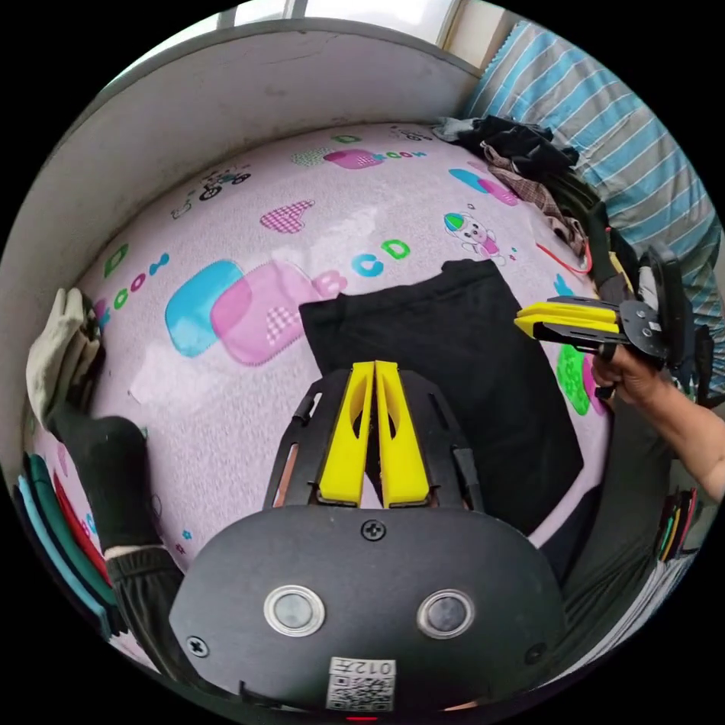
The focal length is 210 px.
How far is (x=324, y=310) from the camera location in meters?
0.232

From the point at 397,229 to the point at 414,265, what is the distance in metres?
0.083

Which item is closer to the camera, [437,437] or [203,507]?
[437,437]

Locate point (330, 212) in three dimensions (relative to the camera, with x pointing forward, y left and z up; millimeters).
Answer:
(313, 55, 255)

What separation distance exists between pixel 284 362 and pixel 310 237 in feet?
0.647

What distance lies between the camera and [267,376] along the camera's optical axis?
0.743ft

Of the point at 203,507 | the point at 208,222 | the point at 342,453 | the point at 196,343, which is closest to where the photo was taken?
the point at 342,453

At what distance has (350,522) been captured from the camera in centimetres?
4.8

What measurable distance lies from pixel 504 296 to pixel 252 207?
46.1cm

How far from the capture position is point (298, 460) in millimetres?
70

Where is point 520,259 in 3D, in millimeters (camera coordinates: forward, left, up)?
(338, -322, 212)

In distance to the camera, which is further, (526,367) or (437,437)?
(526,367)

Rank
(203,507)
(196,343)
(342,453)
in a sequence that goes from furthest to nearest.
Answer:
(196,343) > (203,507) > (342,453)

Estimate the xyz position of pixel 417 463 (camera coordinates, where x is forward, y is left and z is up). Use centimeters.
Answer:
(6.9, -1.9, -3.5)

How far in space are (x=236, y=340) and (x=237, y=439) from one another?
11.5 centimetres

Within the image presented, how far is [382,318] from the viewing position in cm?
24.5

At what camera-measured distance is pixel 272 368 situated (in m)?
0.229

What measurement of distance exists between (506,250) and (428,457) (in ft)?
1.501

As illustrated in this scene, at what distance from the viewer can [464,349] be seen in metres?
0.243

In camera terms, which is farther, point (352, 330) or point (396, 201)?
point (396, 201)

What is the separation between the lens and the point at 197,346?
0.746 feet

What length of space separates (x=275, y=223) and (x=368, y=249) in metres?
0.165

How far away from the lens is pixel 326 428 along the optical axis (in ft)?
0.270
